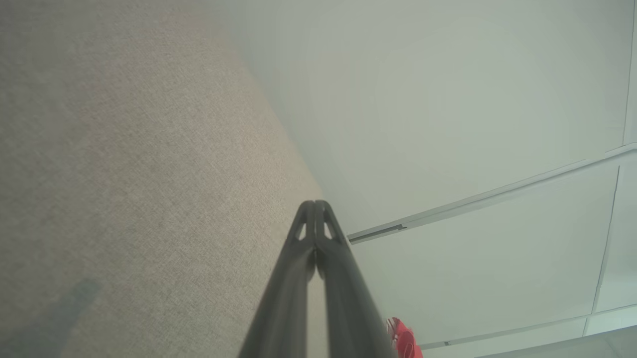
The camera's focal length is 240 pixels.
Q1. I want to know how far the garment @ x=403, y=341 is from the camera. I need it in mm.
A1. 598 mm.

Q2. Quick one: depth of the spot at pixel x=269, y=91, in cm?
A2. 73.7 cm.

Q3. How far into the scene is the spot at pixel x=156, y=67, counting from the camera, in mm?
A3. 215 mm.

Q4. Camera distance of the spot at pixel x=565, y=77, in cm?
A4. 65.6 cm.

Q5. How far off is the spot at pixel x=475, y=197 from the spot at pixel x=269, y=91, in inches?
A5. 32.4 in.

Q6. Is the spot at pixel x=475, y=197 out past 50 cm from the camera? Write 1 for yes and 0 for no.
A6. 1

